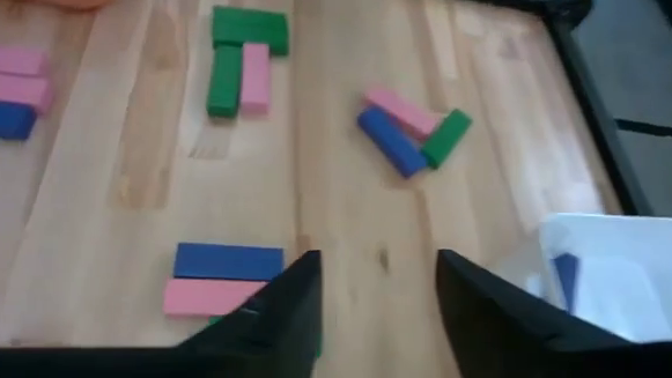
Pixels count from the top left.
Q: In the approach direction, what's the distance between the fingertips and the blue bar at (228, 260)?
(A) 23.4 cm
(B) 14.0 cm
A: (B)
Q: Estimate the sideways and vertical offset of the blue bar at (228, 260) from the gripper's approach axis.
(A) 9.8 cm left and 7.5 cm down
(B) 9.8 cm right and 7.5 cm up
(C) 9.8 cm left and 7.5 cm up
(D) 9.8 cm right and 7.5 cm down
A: (A)
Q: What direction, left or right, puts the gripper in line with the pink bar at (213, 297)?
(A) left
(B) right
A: (A)
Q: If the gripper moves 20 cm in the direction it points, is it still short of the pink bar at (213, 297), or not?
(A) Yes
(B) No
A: (B)
